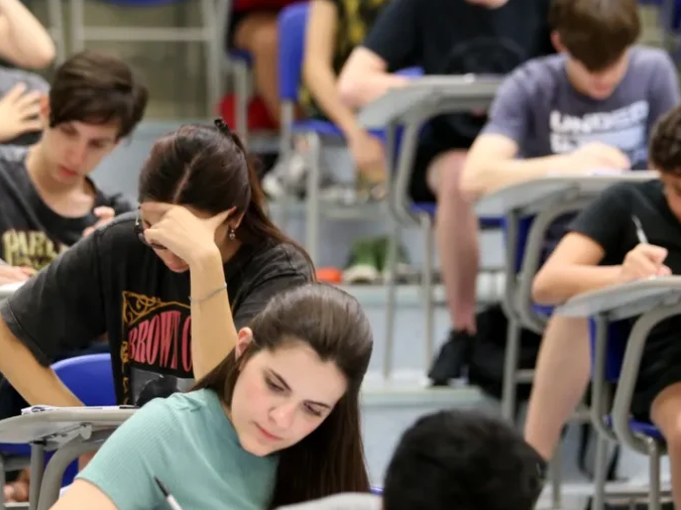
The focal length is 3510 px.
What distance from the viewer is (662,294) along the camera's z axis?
5543mm

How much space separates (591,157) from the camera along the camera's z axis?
24.3 feet

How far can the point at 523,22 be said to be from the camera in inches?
345

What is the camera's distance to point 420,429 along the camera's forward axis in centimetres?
310

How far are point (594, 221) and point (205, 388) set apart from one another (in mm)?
2542

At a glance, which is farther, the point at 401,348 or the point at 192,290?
the point at 401,348

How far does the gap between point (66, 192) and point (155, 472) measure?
9.33 feet

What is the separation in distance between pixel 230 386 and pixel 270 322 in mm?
112

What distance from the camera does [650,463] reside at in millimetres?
5997

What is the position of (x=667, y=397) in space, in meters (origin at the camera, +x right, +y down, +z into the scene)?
(0.56, 0.25, 6.06)

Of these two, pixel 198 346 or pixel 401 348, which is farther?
pixel 401 348

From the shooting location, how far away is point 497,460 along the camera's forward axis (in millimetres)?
3039

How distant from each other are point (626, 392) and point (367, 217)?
3945 mm

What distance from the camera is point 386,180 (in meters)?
8.34

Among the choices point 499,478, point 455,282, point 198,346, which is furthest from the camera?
point 455,282

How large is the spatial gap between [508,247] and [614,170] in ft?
0.92

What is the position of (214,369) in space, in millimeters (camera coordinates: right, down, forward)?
(-145, 131, 4028)

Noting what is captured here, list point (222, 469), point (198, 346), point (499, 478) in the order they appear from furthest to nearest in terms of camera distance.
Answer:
point (198, 346) > point (222, 469) > point (499, 478)

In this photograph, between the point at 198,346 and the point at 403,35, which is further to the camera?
the point at 403,35

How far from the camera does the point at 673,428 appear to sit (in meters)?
5.93

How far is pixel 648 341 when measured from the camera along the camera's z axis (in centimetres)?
630

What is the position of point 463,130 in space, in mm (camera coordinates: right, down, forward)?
(297, -300, 8460)

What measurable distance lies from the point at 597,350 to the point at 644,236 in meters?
0.34
